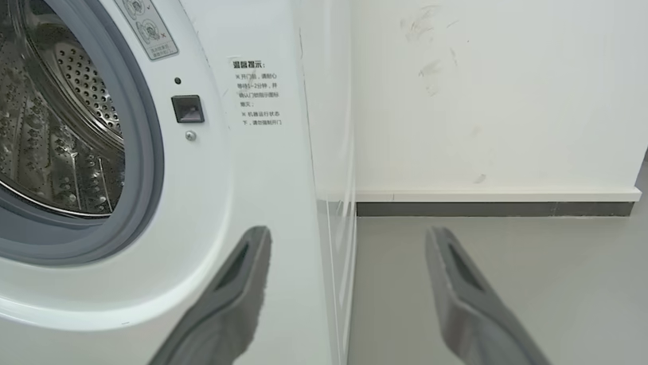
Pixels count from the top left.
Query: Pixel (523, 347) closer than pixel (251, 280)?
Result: Yes
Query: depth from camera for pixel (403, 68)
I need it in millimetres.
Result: 873
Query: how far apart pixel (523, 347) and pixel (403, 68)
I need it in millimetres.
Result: 861
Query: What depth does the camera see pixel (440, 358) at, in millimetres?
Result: 639
